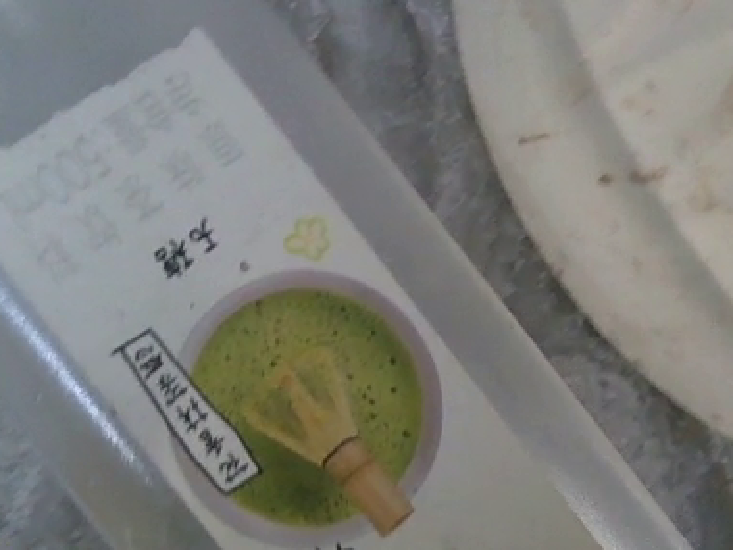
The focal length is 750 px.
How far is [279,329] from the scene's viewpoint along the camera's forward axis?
0.082m

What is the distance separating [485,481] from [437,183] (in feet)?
0.252

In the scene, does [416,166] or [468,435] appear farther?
[416,166]

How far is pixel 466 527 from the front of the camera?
8.3cm

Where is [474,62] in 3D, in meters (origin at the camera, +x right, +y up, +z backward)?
(0.020, 0.039, -0.140)

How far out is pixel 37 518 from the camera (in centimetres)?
12.8

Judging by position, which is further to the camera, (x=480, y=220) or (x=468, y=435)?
(x=480, y=220)

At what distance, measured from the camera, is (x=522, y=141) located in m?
0.130

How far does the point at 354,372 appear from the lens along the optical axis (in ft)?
0.272

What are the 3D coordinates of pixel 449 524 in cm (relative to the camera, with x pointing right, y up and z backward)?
(0.9, -2.8, -8.3)

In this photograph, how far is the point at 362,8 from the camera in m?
0.152

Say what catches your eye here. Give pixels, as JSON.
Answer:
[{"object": "round cream-coloured bin", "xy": [722, 127]}]

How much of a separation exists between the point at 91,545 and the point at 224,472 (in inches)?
2.48

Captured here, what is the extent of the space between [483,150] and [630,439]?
2.56 inches

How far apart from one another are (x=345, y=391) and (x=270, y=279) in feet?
0.048

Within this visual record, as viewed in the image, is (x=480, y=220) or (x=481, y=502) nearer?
(x=481, y=502)

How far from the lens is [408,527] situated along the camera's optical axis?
3.25 inches

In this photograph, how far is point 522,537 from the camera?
8.4 cm
